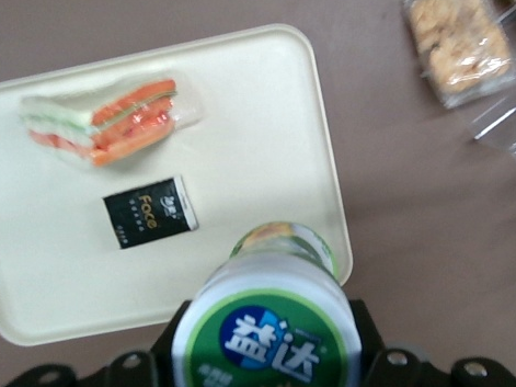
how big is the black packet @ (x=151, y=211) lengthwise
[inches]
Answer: 2.9 inches
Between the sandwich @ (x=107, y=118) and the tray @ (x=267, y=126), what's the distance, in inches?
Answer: 5.7 inches
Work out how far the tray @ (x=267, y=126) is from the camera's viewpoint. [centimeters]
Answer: 41.4 centimeters
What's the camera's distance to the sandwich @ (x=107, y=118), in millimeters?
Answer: 333 millimeters
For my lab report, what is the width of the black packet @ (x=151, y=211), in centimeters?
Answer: 5.2 centimeters
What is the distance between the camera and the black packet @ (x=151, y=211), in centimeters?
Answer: 39.8 centimeters
